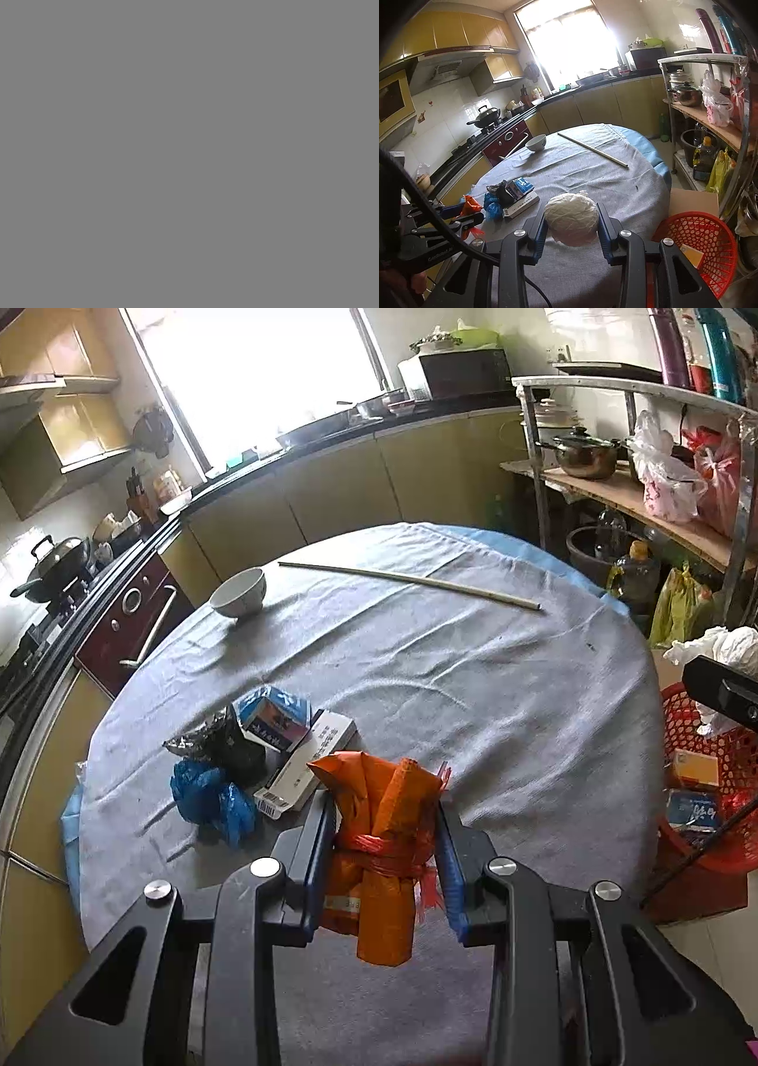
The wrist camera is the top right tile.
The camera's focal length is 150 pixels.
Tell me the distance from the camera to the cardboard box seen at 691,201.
35.5 cm
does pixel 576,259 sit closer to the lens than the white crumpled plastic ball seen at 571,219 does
no
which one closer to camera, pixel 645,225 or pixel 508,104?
pixel 645,225
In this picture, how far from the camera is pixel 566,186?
41.2 cm
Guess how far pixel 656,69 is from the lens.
110.0 cm
